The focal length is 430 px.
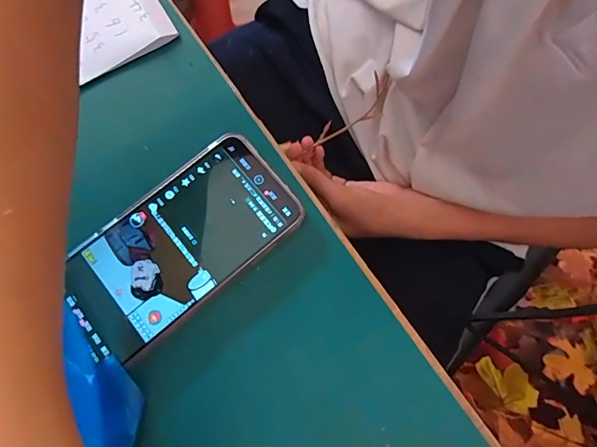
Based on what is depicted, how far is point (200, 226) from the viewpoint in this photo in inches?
10.62

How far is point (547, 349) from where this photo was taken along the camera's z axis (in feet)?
2.407

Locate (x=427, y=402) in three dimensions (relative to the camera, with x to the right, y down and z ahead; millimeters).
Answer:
(75, 105, 259)

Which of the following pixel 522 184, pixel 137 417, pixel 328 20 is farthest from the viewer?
pixel 328 20

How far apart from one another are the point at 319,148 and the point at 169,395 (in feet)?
0.841

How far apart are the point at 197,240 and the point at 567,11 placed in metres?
0.244

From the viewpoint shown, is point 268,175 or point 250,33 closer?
point 268,175

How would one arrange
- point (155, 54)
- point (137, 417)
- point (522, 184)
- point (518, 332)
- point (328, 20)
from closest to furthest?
1. point (137, 417)
2. point (155, 54)
3. point (522, 184)
4. point (328, 20)
5. point (518, 332)

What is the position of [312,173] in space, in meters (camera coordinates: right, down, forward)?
(0.013, -0.048, 0.410)

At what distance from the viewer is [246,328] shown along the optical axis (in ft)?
0.918

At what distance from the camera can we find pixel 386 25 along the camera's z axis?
1.328 ft

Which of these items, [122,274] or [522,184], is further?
[522,184]

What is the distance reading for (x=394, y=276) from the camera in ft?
1.542

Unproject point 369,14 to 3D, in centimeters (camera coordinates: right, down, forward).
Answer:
(7.0, -20.5, 41.4)

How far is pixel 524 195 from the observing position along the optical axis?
0.352m

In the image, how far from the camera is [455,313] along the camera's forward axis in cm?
46.5

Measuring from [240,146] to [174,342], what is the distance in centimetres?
13.0

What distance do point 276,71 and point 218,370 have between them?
1.072 feet

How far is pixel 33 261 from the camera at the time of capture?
0.484 feet

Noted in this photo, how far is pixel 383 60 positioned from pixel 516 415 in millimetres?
436

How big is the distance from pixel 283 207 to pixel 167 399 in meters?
0.132

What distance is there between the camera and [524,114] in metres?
0.295

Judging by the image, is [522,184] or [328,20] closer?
[522,184]
